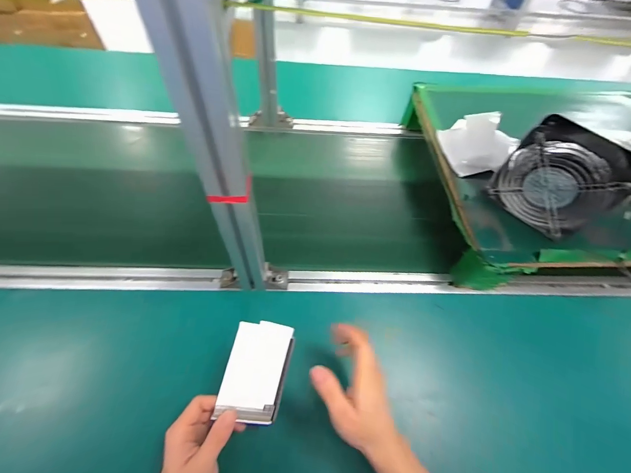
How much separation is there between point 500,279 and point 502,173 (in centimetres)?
18.6

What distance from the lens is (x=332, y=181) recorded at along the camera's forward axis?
81.9 cm

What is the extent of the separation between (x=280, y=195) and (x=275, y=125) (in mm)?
182

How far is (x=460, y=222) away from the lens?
0.524 meters

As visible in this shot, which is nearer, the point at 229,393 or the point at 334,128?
the point at 229,393

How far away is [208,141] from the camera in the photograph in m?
0.245

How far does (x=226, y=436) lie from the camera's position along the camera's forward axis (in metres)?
0.342

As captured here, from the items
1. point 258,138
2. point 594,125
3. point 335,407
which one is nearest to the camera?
point 335,407

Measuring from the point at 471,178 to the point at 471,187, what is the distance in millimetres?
20

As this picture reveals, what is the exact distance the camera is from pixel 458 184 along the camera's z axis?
562 millimetres

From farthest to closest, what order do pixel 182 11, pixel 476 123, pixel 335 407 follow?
pixel 476 123
pixel 335 407
pixel 182 11

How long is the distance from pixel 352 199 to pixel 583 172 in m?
0.494

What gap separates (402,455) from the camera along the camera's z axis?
33.5 centimetres

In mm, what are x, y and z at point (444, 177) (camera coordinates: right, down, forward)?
(257, -118, 585)

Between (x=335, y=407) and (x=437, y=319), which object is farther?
(x=437, y=319)

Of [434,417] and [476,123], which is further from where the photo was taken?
[434,417]

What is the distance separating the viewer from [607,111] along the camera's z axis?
2.785ft

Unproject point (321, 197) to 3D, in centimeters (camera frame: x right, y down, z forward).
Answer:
(1.7, -10.9, 83.2)

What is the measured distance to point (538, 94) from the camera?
3.162 feet

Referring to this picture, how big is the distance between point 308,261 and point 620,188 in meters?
0.659

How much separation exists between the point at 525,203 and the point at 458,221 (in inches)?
4.21

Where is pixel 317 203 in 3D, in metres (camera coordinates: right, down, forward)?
(0.005, -0.094, 0.836)

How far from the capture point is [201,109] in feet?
0.726
